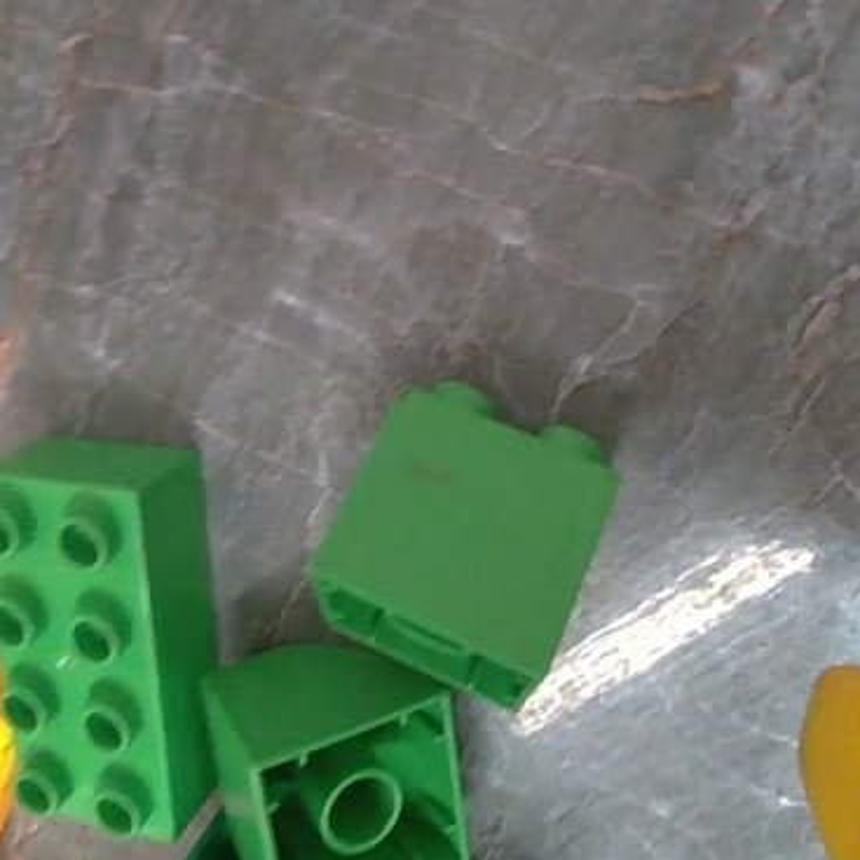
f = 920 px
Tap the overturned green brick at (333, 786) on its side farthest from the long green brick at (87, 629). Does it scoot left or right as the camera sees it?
Left.

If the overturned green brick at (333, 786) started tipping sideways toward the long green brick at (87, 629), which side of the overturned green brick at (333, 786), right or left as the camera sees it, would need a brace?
Left.

